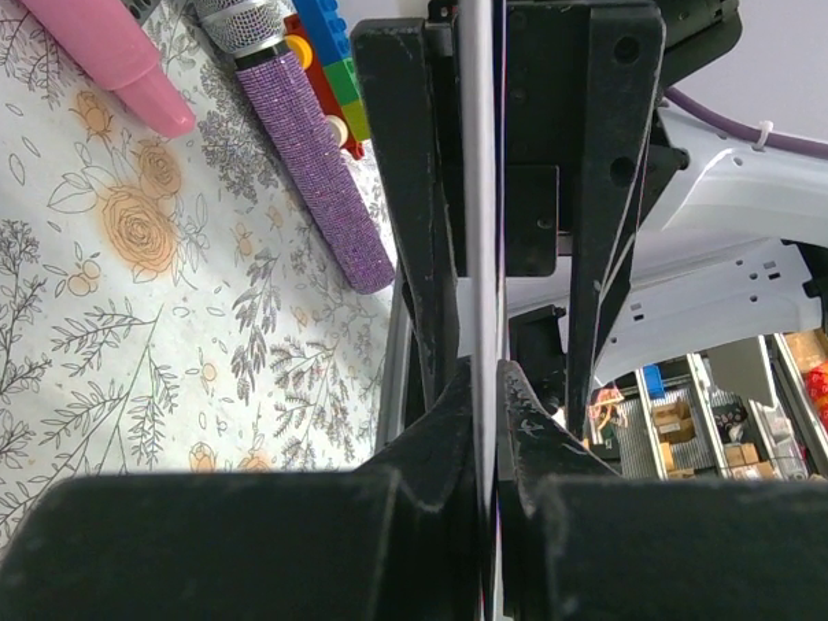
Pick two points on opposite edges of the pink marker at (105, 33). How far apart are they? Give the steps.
Real size ≈ 3.2 cm
Edges: (76, 60), (129, 12)
Apparent size = sqrt((129 - 76)^2 + (60 - 12)^2) = 72 px
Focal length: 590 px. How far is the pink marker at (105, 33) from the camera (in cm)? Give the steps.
Depth = focal length * real size / apparent size = 590 * 3.2 / 72 = 26.2 cm
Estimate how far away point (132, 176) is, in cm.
28.5
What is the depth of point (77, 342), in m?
0.23
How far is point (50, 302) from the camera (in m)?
0.23
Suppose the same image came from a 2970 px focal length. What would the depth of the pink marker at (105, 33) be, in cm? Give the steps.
Depth = focal length * real size / apparent size = 2970 * 3.2 / 72 = 132.0 cm
